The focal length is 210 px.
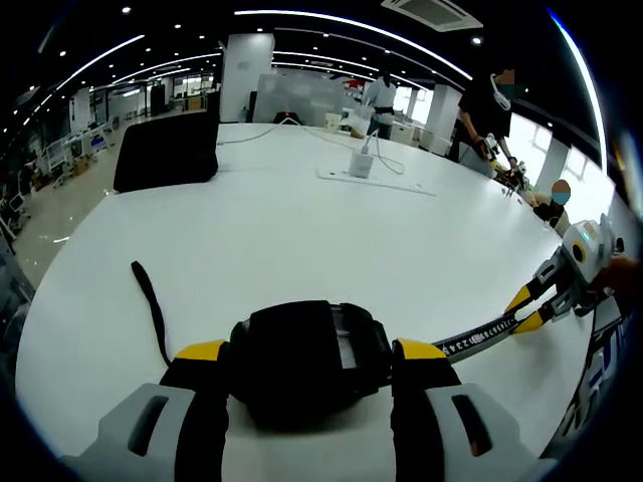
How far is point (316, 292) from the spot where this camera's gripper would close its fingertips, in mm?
87

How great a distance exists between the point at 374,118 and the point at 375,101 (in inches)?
10.31

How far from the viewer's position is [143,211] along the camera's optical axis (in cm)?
25.4

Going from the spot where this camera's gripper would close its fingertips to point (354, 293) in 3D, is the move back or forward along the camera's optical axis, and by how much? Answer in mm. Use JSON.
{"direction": "forward", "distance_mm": 91}

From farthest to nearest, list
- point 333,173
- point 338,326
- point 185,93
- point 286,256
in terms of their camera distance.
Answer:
point 185,93 → point 333,173 → point 286,256 → point 338,326

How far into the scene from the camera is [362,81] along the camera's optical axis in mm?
4777

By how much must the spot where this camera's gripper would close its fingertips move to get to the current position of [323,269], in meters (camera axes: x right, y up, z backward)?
(0.004, 0.032, -0.110)

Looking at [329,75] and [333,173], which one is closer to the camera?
[333,173]

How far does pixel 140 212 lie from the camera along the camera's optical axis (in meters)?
0.251

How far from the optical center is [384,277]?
0.750ft

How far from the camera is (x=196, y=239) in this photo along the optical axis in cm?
23.0

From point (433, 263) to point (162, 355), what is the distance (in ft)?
1.069

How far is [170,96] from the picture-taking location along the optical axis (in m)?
3.439

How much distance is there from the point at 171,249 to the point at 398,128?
3.690 m

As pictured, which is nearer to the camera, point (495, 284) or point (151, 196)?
point (495, 284)

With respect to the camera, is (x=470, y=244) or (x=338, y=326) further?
(x=470, y=244)

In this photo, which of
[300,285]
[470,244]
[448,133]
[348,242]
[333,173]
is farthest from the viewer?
[448,133]

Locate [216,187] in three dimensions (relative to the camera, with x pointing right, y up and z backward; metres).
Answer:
(-0.172, 0.099, -0.330)

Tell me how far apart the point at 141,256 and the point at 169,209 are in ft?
0.335

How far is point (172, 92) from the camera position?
3.416m

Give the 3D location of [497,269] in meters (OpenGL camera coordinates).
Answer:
(0.329, -0.046, -0.278)

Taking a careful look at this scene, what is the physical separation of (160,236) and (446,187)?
0.715m

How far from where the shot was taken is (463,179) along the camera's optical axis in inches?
28.98

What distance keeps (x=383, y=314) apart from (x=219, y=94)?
218.31 inches

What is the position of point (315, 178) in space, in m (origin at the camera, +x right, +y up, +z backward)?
(0.000, 0.130, -0.404)

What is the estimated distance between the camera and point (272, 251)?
0.235m

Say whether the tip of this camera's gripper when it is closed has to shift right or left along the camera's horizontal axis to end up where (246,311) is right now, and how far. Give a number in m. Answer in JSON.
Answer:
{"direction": "left", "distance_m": 0.065}
